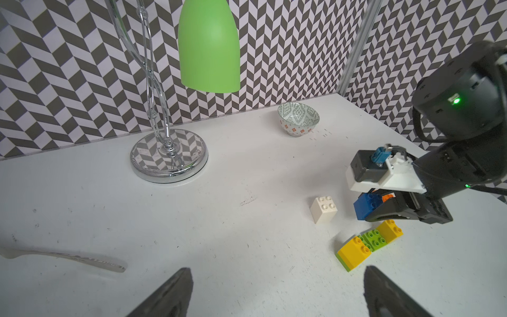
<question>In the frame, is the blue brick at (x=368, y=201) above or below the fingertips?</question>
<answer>In the frame, the blue brick at (x=368, y=201) is above the fingertips.</answer>
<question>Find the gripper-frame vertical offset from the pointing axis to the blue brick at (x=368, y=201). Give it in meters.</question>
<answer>Move the gripper 0.095 meters down.</answer>
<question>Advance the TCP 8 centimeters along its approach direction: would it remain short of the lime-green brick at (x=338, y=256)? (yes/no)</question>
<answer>yes</answer>
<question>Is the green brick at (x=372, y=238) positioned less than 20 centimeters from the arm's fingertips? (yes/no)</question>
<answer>no</answer>
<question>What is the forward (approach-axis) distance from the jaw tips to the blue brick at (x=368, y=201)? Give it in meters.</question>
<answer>About 0.182 meters along the axis.</answer>
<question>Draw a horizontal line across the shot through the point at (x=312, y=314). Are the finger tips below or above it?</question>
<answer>The finger tips appear above the point at (x=312, y=314) in the shot.</answer>
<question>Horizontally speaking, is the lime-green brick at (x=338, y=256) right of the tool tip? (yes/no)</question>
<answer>yes</answer>
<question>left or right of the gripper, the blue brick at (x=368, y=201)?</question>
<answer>Right for the blue brick at (x=368, y=201).</answer>
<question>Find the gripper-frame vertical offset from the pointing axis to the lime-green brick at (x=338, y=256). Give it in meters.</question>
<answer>It's 0.166 meters down in the gripper's frame.</answer>
